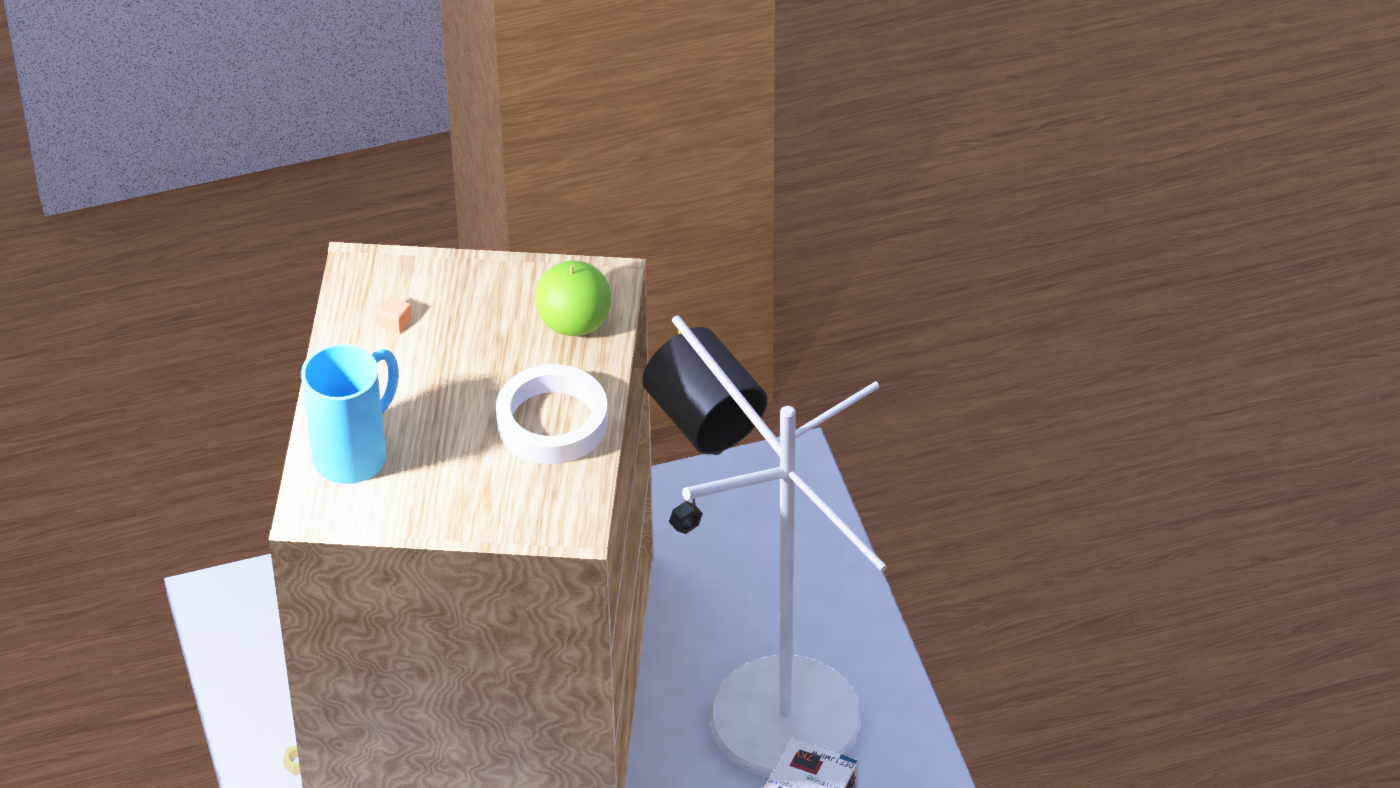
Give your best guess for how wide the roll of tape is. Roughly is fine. 0.1 m
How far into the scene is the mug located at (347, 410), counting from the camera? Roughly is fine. I'd estimate 3.6 m.
